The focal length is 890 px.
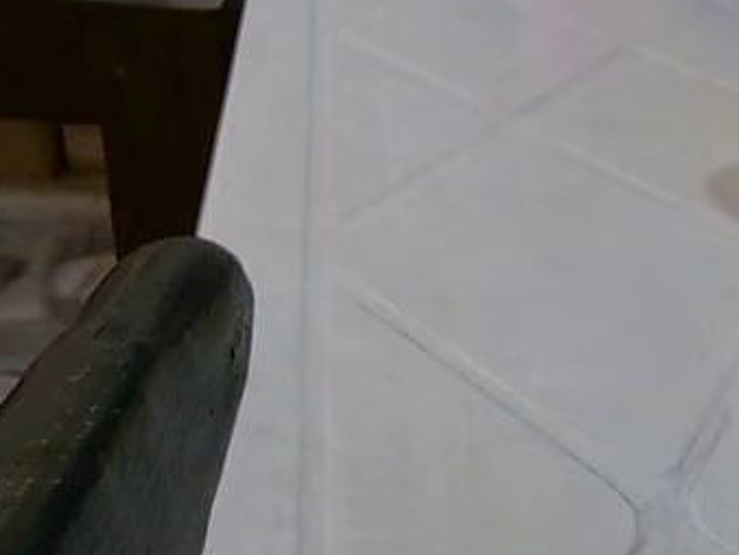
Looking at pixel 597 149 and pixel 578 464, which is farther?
pixel 597 149

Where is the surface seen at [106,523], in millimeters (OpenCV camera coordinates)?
(-19, 18, 67)

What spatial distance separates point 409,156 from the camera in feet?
0.86

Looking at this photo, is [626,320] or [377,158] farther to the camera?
[377,158]

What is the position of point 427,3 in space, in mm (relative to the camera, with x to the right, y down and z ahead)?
(25, -117, 375)

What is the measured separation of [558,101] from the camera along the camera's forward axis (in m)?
0.30

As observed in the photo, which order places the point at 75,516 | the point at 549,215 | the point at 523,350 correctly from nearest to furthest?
the point at 75,516 → the point at 523,350 → the point at 549,215

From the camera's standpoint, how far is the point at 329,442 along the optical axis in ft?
0.56

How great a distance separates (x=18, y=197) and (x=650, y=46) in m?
0.78

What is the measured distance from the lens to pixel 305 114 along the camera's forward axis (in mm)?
279

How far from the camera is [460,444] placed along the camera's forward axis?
0.17 m

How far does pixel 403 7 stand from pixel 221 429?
0.991 feet

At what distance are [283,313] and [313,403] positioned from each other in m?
0.03

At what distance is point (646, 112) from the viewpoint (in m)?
0.30

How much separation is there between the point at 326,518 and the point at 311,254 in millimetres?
79

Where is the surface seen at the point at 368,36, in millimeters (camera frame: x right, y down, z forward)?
(0, -92, 337)

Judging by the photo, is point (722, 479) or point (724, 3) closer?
point (722, 479)

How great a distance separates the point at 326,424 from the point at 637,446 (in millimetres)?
61

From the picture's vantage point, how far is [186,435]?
0.08 m

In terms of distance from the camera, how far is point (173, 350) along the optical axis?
8.0 centimetres

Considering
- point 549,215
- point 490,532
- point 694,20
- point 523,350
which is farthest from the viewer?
point 694,20

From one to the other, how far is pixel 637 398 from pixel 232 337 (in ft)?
0.38

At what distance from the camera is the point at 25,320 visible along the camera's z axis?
89.0 centimetres
